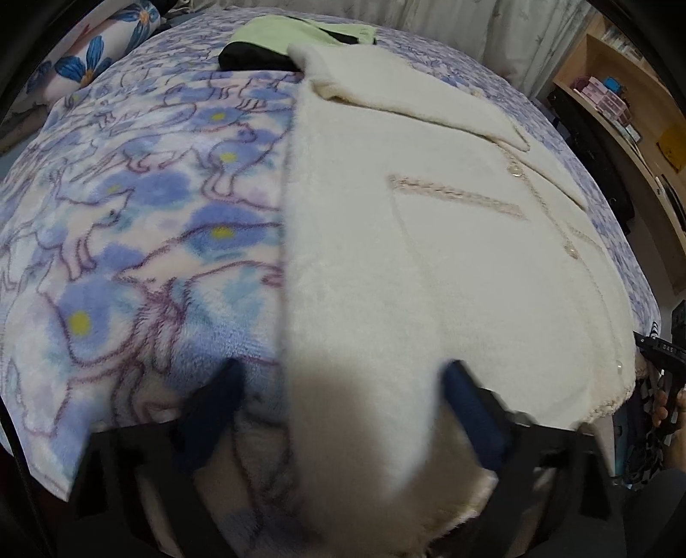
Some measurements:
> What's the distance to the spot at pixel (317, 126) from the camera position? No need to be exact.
8 in.
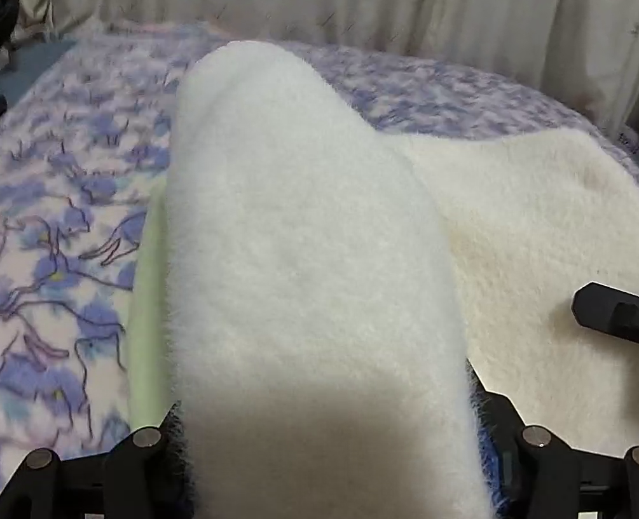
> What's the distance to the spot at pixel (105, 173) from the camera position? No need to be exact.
15 in.
